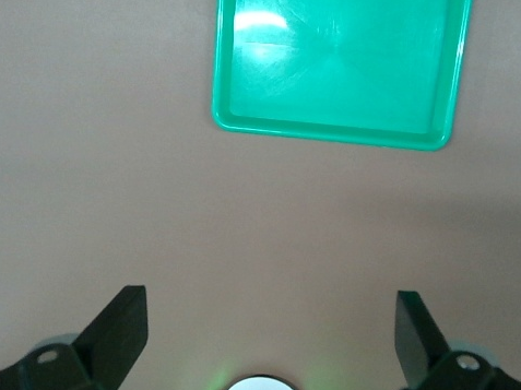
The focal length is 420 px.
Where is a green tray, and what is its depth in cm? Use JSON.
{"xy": [220, 52], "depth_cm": 58.6}
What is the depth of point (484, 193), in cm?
62.6
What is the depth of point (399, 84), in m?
0.601
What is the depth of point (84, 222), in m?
0.671
